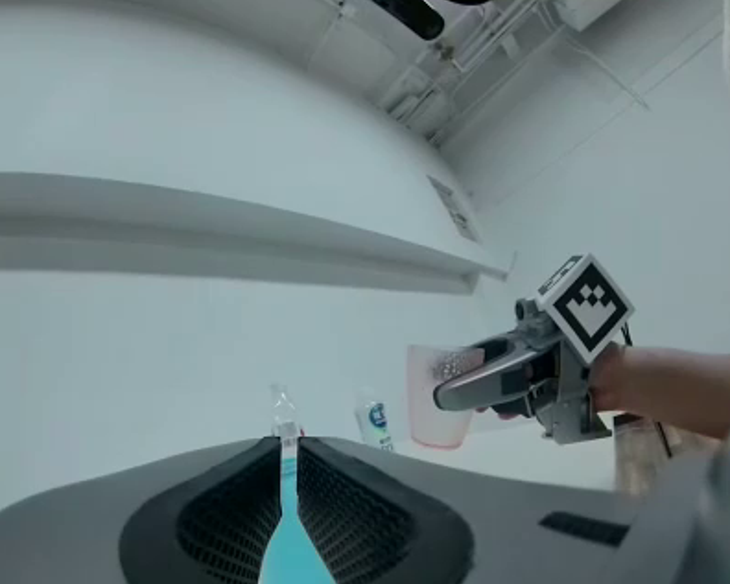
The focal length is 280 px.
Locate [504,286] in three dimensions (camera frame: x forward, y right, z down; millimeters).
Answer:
(2359, 1176, -51)

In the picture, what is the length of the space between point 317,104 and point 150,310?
1500 mm

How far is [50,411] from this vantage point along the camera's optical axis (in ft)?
0.96

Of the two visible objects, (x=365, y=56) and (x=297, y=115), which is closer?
(x=297, y=115)

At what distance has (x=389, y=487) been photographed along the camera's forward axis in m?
0.07

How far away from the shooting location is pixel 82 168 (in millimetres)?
394

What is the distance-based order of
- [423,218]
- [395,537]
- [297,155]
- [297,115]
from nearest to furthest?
[395,537], [297,155], [297,115], [423,218]

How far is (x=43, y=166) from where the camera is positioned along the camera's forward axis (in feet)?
1.06

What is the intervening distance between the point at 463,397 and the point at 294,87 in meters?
1.77

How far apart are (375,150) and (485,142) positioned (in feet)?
5.29

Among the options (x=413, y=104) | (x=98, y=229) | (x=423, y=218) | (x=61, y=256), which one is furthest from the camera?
(x=413, y=104)

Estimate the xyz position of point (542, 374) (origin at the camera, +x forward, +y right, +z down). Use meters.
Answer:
(0.228, 0.155, 0.068)

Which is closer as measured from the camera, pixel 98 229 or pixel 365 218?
pixel 98 229

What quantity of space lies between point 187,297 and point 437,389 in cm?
65.3

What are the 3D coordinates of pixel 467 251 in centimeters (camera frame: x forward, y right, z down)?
(182.8, 66.3, -25.9)

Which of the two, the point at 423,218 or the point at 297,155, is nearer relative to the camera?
the point at 297,155

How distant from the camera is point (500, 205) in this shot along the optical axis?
2493mm

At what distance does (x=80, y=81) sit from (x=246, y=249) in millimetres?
806

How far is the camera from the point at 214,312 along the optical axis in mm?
666

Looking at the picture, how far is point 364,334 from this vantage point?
3.428 ft

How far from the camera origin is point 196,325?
2.012 ft

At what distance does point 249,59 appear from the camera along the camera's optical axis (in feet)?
4.06

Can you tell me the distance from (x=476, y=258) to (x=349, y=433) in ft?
4.92
